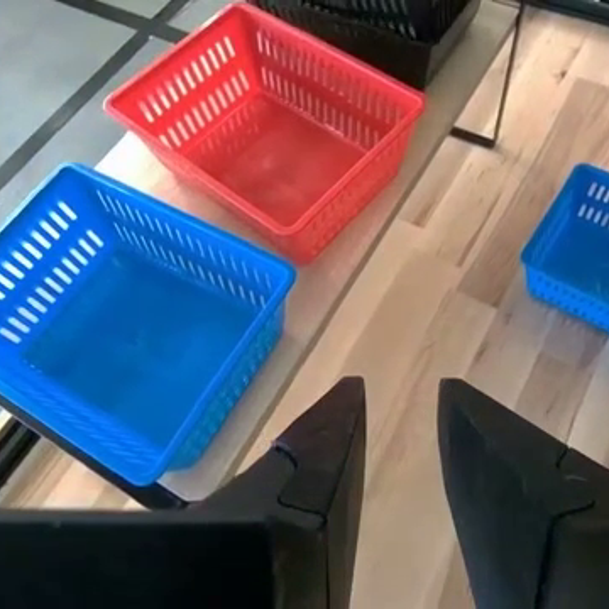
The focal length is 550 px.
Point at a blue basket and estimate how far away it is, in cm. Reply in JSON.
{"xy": [110, 310], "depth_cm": 31.6}
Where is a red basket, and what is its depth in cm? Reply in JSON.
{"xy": [264, 115], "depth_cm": 37.4}
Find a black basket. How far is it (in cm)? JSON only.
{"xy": [408, 58], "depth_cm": 34.0}
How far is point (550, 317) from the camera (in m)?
0.454
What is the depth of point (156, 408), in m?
0.290
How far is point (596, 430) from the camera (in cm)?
41.0
